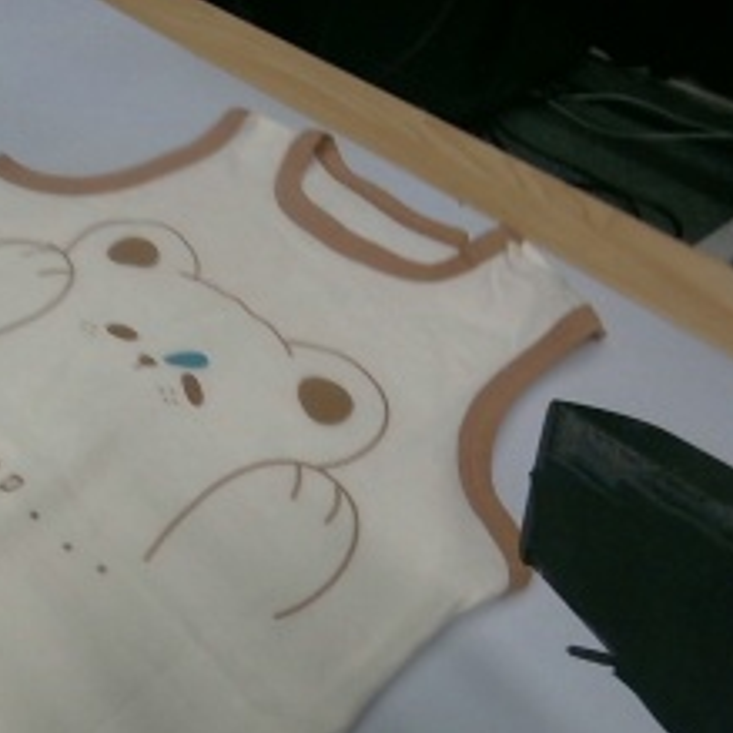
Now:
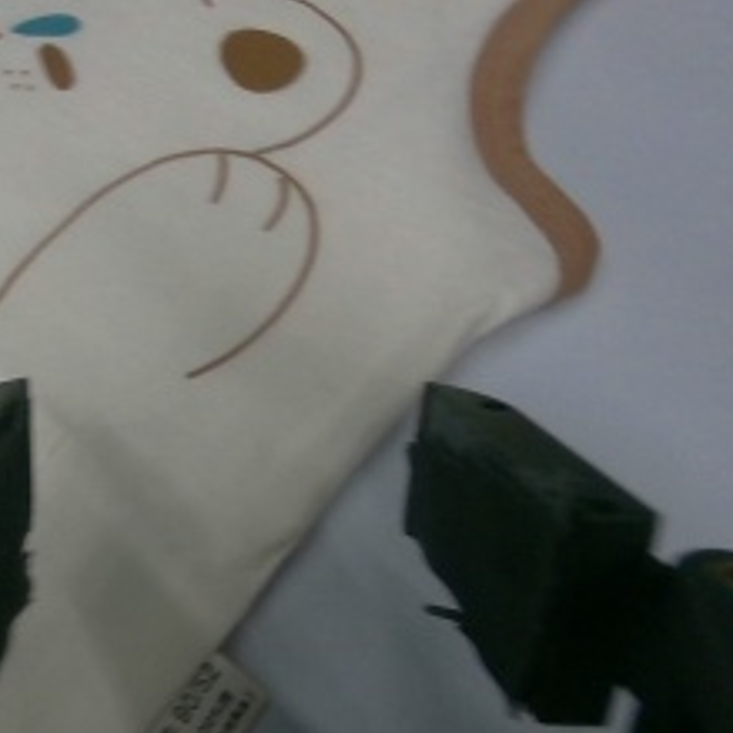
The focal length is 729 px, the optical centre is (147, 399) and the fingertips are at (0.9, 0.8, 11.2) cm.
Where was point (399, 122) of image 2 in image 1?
[412, 458]
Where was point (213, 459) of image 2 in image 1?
[291, 675]
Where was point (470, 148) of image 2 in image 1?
[456, 483]
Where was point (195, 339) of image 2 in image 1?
[280, 593]
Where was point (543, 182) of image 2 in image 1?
[502, 514]
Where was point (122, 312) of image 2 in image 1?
[234, 568]
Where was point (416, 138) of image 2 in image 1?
[423, 471]
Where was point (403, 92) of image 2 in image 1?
[415, 437]
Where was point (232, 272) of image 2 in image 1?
[304, 549]
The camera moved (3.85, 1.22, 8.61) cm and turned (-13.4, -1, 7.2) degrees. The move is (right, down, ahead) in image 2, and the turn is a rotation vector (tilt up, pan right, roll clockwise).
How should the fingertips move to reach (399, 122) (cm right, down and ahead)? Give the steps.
Same point in image 1: (412, 458)
Lens distortion: small
With the camera's turn undone = (412, 458) rotated by (13.4, 1, -7.2) degrees = (425, 251)
Disparity in y = 251 - 122 = 129 px
Pixels from centre = 251 - 399 = -148 px
Depth = (focal length · move down - pixels from centre · move ahead) / disparity = (729 · 1.22 - (-148) · 8.61) / 129 = (889.38 - (-1274.28)) / 129 = 2163.66 / 129 = 16.8 cm
Right of the camera = (x - centre x) · depth / focal length = (399 - 147) · 16.8 / 729 = 5.8 cm
Down from the camera = (y - centre y) · depth / focal length = (122 - 399) · 16.8 / 729 = -6.4 cm
Offset = (right, down, depth) - fingertips = (5.8, -6.4, 16.8) - (0.9, 0.8, 11.2) = (4.9, -7.2, 5.6) cm
Between the fingers? no
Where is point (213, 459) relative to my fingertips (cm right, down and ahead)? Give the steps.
Same point in image 1: (291, 675)
Lens distortion: small
With the camera's turn undone = (291, 675) rotated by (13.4, 1, -7.2) degrees = (317, 474)
Disparity in x = 317 - 213 = 104 px
Pixels from centre = 317 - 147 = 170 px
Depth = (focal length · move right - pixels from centre · move ahead) / disparity = (729 · 3.85 - 170 · 8.61) / 104 = (2806.65 - 1463.7) / 104 = 1342.95 / 104 = 12.9 cm
Right of the camera = (x - centre x) · depth / focal length = (213 - 147) · 12.9 / 729 = 1.2 cm
Down from the camera = (y - centre y) · depth / focal length = (459 - 399) · 12.9 / 729 = 1.1 cm
Offset = (right, down, depth) - fingertips = (1.2, 1.1, 12.9) - (0.9, 0.8, 11.2) = (0.3, 0.3, 1.7) cm
Between the fingers? no
